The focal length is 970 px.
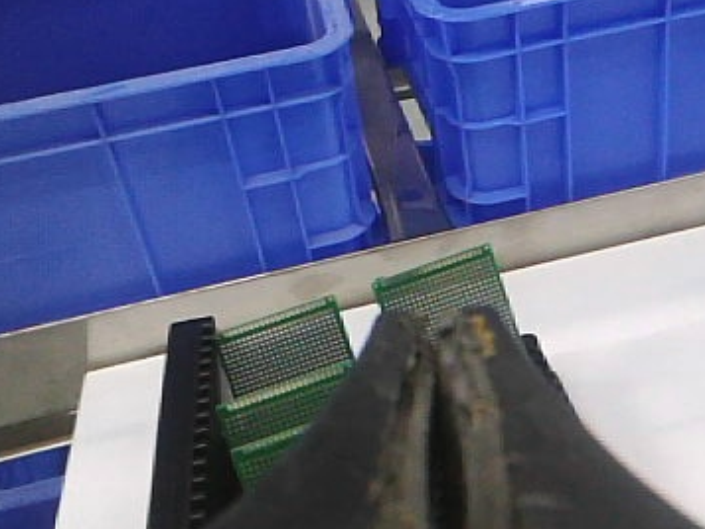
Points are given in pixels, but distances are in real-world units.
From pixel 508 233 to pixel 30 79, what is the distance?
0.443m

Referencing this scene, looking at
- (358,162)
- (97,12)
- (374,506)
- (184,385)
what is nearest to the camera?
(374,506)

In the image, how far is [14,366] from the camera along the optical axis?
0.612 meters

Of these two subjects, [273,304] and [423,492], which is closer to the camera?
[423,492]

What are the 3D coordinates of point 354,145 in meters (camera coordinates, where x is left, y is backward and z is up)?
(-0.001, -0.583, 0.072)

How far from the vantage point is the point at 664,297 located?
56.7cm

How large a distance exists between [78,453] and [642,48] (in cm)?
39.0

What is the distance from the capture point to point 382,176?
2.178 ft

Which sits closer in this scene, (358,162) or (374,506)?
(374,506)

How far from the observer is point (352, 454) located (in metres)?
0.087

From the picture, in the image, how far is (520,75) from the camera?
551 mm

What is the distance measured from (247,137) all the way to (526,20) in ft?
0.558

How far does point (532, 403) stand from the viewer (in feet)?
0.310

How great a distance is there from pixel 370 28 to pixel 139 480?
48.6 centimetres

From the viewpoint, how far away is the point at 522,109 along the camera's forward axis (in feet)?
1.862

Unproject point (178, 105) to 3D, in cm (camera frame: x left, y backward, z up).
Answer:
(9.4, -52.7, 8.6)

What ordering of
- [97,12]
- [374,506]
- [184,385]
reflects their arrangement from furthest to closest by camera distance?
1. [97,12]
2. [184,385]
3. [374,506]

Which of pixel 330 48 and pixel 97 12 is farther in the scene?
pixel 97 12

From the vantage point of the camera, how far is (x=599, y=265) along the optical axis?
60.7 centimetres

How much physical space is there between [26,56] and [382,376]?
2.548ft

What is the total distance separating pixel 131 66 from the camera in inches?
32.58

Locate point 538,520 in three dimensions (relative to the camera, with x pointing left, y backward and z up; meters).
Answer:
(-0.014, -0.073, -0.019)

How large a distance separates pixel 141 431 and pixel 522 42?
0.301 m
